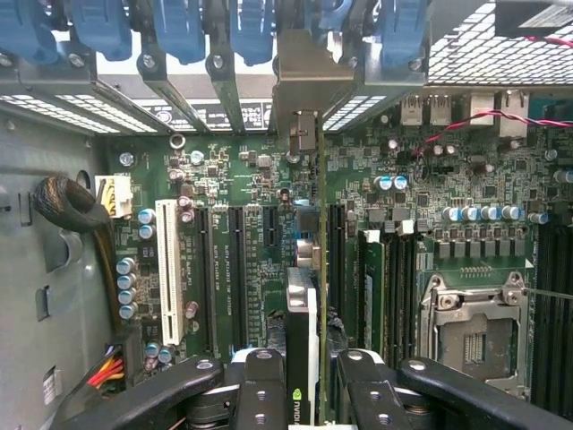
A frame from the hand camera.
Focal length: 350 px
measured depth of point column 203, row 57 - 101mm
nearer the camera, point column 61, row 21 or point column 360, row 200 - point column 61, row 21
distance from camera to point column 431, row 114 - 206mm
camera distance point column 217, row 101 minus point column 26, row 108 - 82mm
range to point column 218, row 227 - 218mm
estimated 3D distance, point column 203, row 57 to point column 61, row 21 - 40mm
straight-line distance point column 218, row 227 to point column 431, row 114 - 144mm
